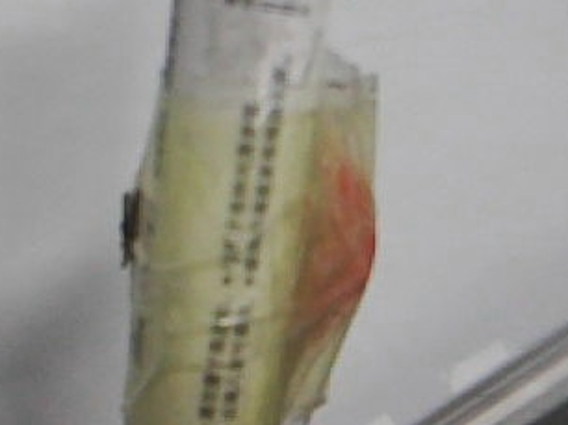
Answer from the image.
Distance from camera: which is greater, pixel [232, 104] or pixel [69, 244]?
Pixel [69, 244].
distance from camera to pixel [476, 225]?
22.5 cm.
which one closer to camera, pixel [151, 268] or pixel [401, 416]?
Pixel [151, 268].
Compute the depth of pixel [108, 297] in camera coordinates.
18.5 cm.
